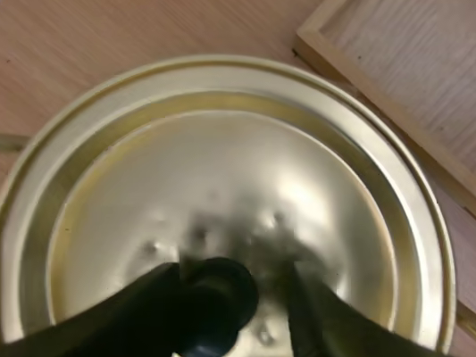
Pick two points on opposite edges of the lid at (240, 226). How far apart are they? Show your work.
Physical size ≈ 16.1 cm
Edges: (12, 173), (452, 277)
Apparent size = √((452 - 12)² + (277 - 173)²) = 452 px
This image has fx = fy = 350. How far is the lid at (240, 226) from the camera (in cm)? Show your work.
Depth = focal length × physical size / apparent size = 350 × 16.1 / 452 = 12.5 cm
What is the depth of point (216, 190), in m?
0.136
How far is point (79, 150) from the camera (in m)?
0.128
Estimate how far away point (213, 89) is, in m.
0.124
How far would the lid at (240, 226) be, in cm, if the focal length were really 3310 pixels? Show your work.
Depth = focal length × physical size / apparent size = 3310 × 16.1 / 452 = 117.9 cm
